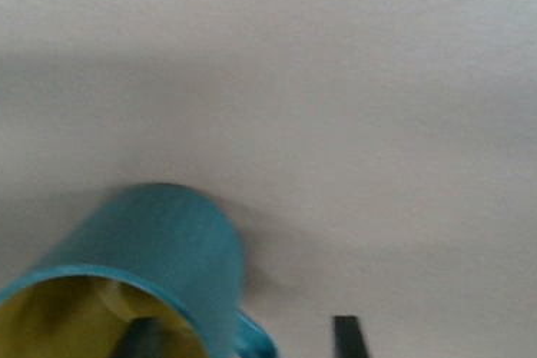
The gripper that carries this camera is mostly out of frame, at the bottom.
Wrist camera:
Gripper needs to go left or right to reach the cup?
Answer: I'd say left.
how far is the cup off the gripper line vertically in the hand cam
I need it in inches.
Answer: 0.8 in up in the wrist view.
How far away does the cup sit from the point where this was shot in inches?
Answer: Looks like 7.0 in.
